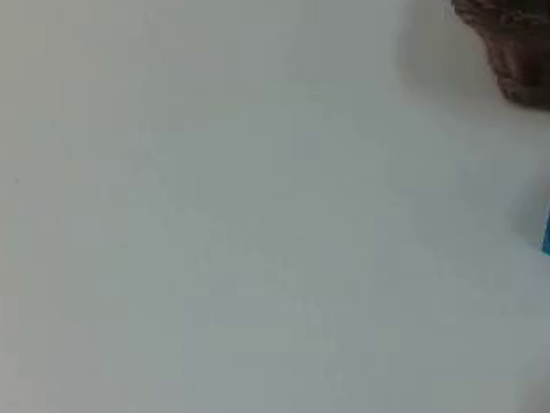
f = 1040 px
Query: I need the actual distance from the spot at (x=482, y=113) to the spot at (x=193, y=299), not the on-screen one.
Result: 20.8 cm.
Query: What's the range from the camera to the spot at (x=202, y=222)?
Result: 54.9 cm.
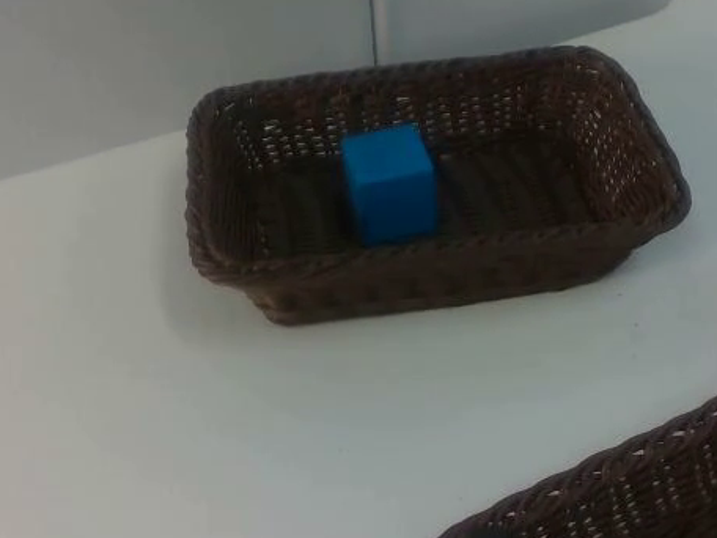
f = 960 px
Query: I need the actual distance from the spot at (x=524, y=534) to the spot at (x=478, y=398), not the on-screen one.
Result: 12.9 cm.
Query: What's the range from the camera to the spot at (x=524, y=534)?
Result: 42.6 cm.
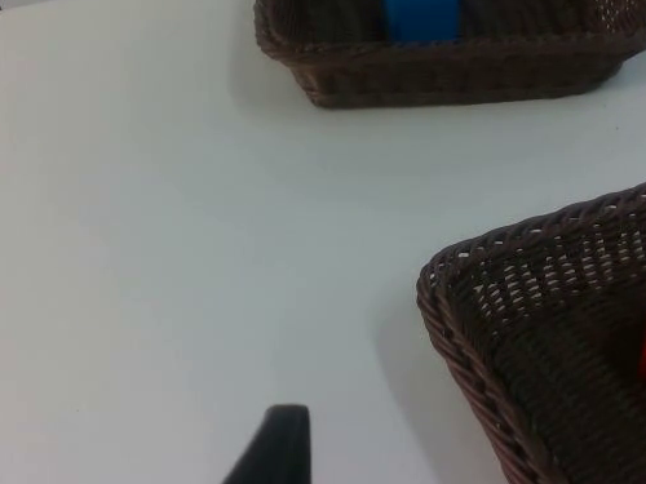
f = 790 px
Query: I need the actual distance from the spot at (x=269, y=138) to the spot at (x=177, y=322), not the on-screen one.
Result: 17.1 cm.
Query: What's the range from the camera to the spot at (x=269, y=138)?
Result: 59.1 cm.
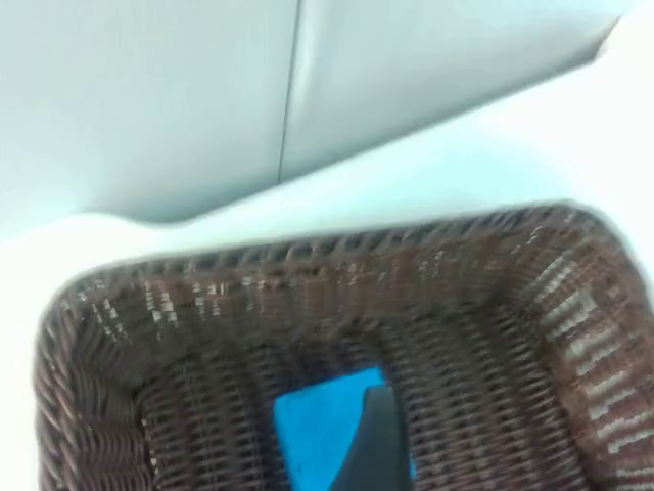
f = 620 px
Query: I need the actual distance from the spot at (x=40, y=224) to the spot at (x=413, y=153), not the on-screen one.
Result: 23.3 cm.
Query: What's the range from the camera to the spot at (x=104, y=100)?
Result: 29.7 cm.
